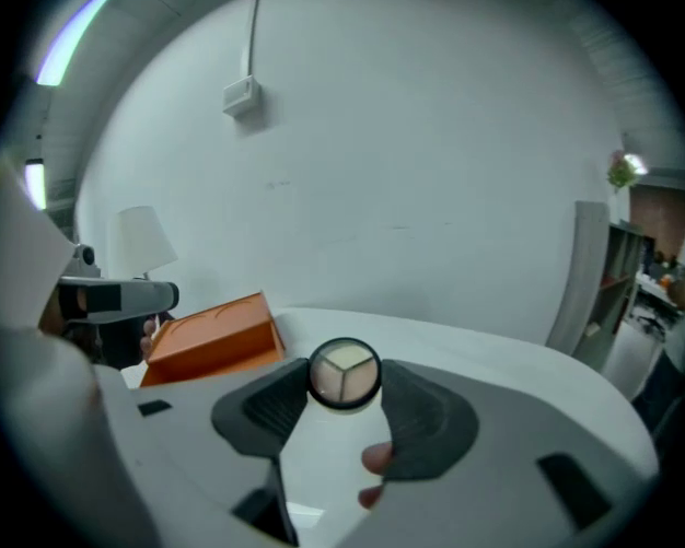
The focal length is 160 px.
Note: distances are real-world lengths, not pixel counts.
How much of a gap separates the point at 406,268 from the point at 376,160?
0.827 feet

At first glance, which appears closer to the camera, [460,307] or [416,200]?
[416,200]

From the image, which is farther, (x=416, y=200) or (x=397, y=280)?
(x=397, y=280)

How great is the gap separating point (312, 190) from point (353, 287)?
246mm

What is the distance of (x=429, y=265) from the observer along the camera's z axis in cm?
36.5

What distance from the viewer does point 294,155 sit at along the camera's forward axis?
0.320 m

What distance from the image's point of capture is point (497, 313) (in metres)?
0.378

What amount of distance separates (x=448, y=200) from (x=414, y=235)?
0.114 meters

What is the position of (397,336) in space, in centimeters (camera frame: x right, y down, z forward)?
(9.9, 11.3, 27.8)

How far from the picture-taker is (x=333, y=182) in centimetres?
33.3

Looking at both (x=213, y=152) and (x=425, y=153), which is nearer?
(x=425, y=153)

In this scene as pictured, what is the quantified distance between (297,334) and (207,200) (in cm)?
44.4

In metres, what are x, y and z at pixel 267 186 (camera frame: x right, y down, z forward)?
(-0.179, -0.208, 0.349)

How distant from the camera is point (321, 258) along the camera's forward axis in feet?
1.284

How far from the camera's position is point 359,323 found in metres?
0.334

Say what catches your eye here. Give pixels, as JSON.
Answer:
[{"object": "round black-rimmed three-shade compact", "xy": [345, 372]}]

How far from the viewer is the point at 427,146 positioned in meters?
0.283

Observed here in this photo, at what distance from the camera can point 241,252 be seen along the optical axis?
1.346 ft
